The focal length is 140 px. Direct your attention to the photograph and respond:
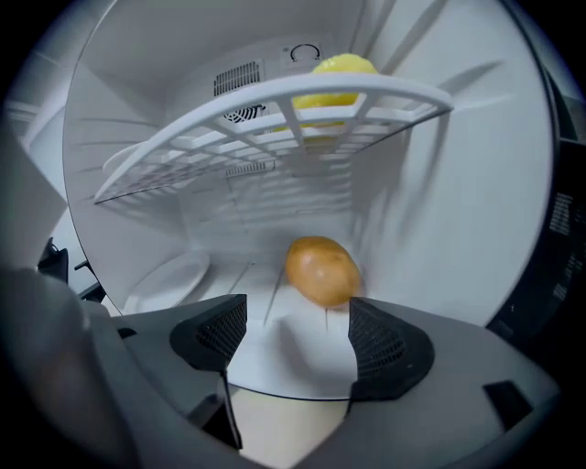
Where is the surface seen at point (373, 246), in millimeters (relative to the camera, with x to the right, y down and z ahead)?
(81, 15, 132)

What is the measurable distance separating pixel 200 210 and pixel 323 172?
24.5 cm

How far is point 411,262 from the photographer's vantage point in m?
0.07

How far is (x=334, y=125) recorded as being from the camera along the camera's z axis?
0.08m

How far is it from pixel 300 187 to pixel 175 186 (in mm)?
266

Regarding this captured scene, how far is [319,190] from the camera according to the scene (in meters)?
0.20

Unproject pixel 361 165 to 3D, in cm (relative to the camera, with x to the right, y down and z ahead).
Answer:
(7.8, -7.8, 14.4)

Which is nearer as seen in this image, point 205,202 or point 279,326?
point 279,326

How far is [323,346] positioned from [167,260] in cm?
30.2

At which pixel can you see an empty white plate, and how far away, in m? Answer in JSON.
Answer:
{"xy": [169, 279], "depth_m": 0.169}

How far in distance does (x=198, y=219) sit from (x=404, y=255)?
329 mm

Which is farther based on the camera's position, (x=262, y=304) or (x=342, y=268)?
(x=262, y=304)

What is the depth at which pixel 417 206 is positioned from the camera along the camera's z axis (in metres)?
0.06

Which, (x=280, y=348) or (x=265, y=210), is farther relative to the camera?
(x=265, y=210)

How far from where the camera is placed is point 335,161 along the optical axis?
0.19 meters

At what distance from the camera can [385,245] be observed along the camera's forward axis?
107 millimetres

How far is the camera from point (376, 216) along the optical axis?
119 mm

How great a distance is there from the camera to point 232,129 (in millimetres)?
62
